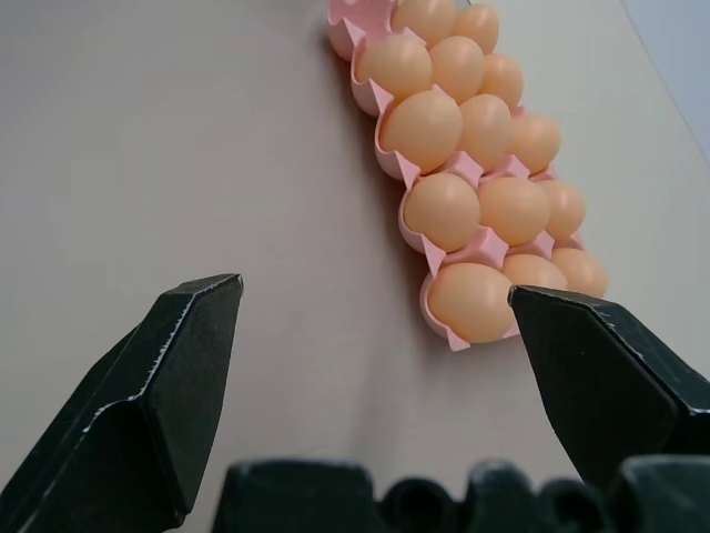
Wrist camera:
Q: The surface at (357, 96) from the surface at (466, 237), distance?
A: 102 mm
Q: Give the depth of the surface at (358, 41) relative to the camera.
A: 249 mm
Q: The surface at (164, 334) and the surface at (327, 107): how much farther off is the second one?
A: 195 mm
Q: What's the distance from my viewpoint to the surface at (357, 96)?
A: 248 mm
